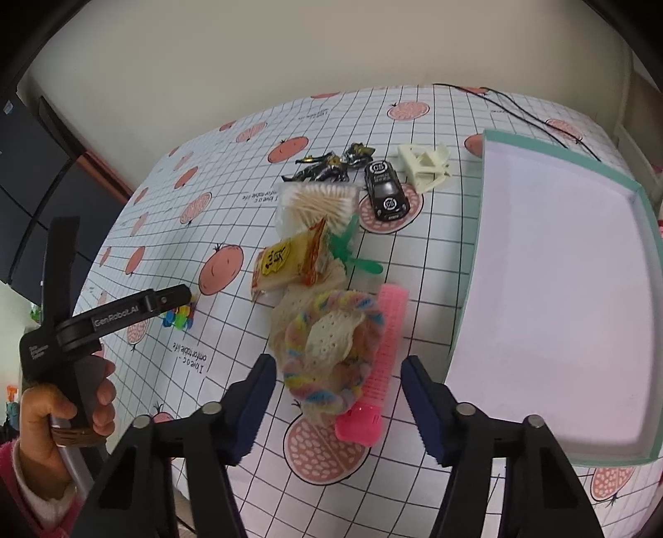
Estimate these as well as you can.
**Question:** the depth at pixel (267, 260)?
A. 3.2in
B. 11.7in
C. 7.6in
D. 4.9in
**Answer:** C.

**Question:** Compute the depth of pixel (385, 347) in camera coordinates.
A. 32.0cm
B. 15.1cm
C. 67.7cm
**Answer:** B.

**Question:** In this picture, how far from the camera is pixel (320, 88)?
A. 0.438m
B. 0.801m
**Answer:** A.

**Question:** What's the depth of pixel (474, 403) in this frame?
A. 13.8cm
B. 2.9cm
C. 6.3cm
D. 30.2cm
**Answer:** A.

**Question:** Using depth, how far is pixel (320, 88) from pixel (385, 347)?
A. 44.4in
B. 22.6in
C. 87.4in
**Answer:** B.

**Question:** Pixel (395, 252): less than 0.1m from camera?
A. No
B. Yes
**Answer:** A.

